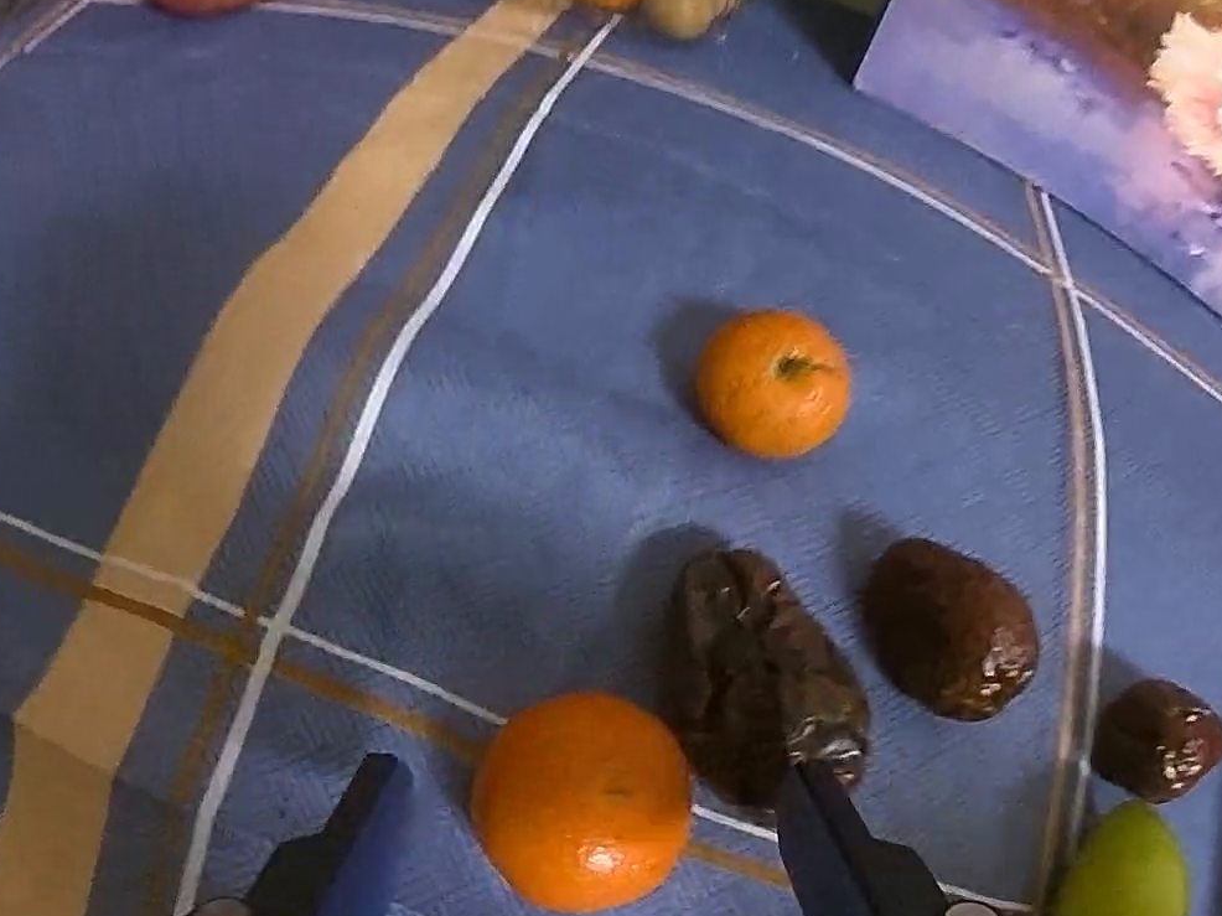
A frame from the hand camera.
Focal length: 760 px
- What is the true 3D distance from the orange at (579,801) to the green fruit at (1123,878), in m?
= 0.127
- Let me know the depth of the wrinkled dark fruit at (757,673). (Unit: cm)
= 13.4
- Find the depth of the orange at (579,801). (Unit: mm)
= 114
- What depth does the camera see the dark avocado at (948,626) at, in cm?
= 14.6
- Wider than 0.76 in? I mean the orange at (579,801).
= Yep.
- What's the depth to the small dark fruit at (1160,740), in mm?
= 148
